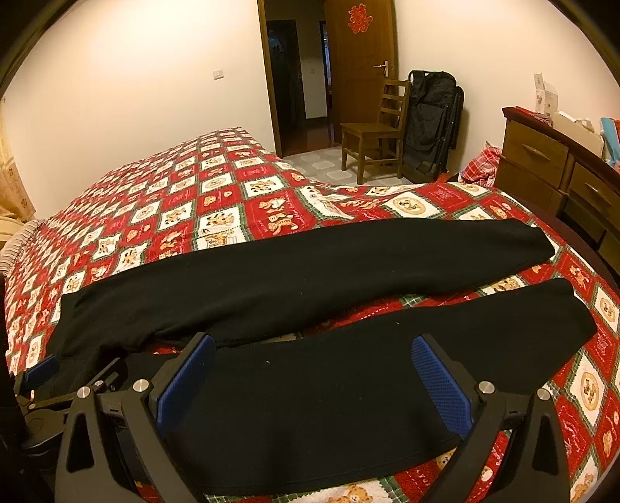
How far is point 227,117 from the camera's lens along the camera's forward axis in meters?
1.744

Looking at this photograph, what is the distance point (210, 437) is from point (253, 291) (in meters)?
0.166

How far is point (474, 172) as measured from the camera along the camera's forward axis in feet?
3.400

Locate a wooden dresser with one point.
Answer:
[562, 170]

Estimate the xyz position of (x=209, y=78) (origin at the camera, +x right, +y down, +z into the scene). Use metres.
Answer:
(-0.884, -1.594, 1.427)

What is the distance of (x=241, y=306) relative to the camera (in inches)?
9.98

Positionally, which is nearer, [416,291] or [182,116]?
[416,291]

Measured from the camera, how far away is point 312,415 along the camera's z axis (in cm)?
16.1

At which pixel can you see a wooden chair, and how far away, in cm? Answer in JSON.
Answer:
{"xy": [372, 132], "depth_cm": 147.1}

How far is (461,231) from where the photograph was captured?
32.1cm

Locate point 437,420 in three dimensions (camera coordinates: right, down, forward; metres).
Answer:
(0.103, 0.129, 0.142)

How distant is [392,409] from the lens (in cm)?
15.7

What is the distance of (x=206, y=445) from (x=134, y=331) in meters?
0.181

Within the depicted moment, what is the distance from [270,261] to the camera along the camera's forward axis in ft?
0.985

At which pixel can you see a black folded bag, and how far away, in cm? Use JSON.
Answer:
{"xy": [430, 120], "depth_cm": 121.0}

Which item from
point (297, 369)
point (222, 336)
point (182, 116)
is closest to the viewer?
point (297, 369)

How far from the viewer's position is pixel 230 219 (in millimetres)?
401

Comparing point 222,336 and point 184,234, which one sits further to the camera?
point 184,234

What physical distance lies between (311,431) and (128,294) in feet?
1.063

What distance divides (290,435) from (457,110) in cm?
171.2
